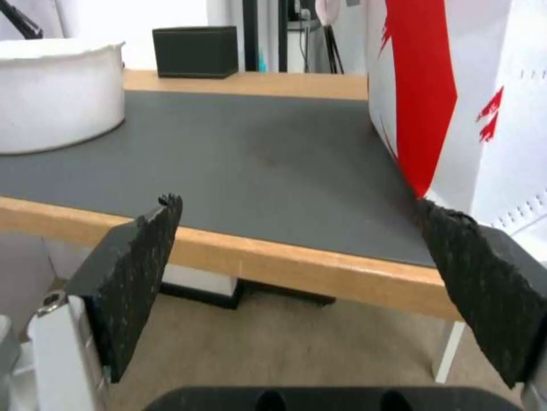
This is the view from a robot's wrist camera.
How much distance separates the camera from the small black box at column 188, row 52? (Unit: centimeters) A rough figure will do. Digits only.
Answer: 74
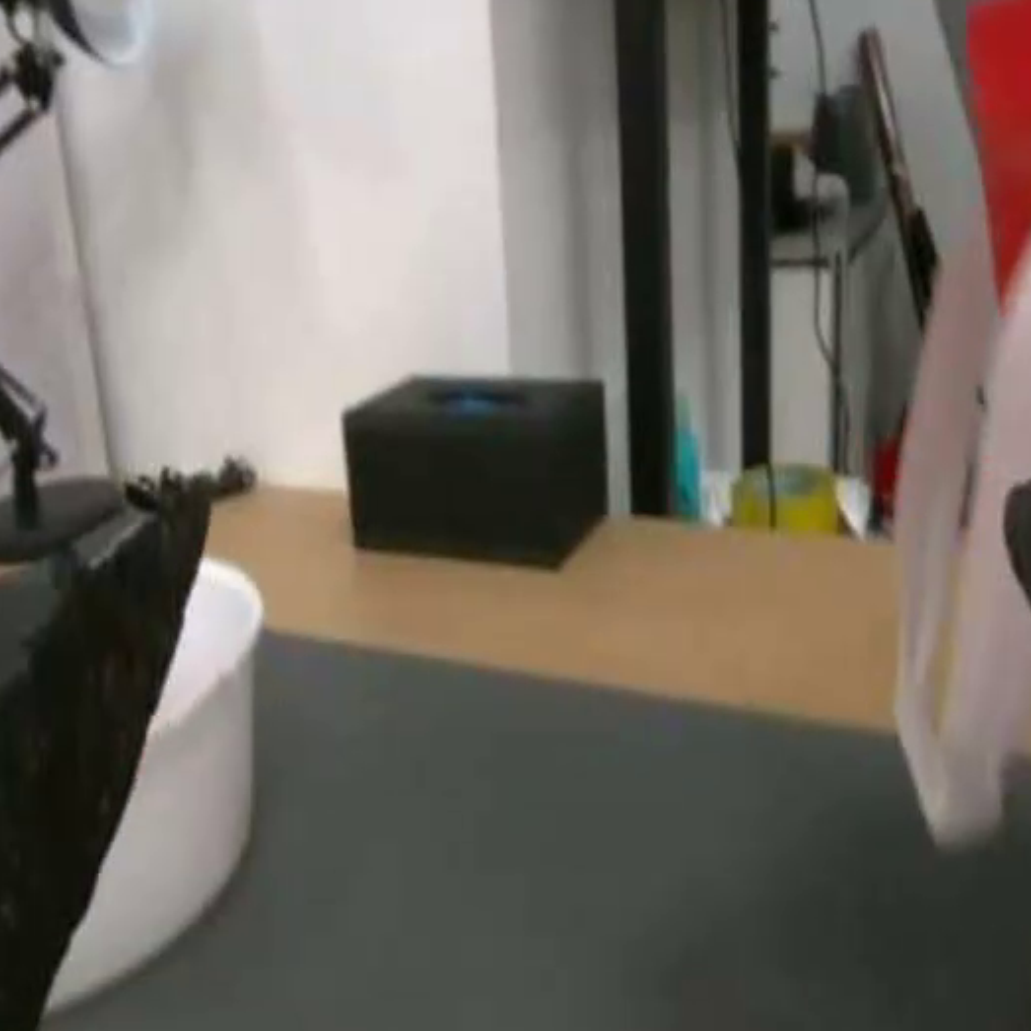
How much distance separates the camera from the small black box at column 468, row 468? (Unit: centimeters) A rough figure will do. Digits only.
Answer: 80
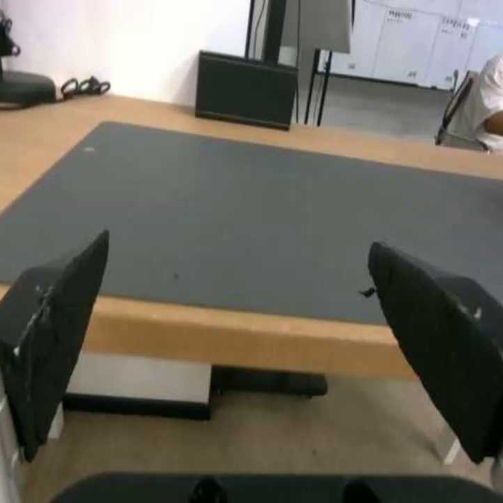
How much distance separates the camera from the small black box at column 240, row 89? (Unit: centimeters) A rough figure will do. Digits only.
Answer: 69
